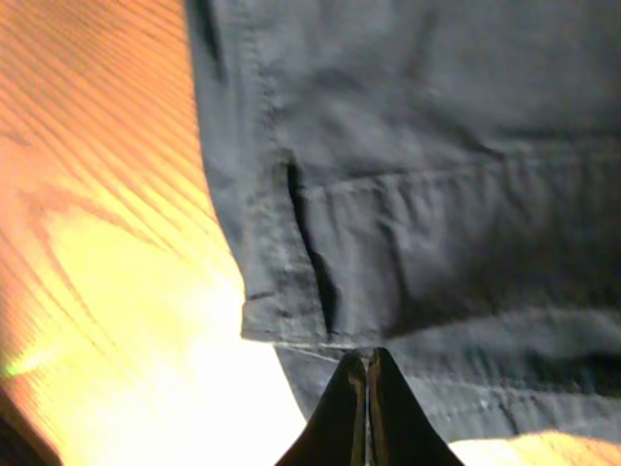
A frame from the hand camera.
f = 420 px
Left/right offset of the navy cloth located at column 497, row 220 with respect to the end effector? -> 45 mm to the right
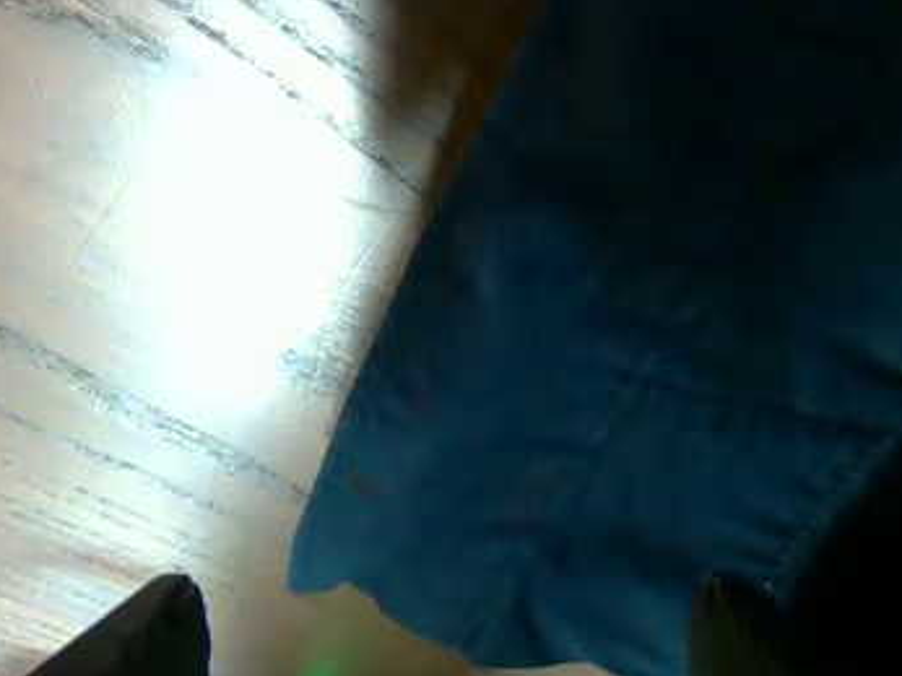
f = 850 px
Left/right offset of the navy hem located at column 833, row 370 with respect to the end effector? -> 68 mm to the right
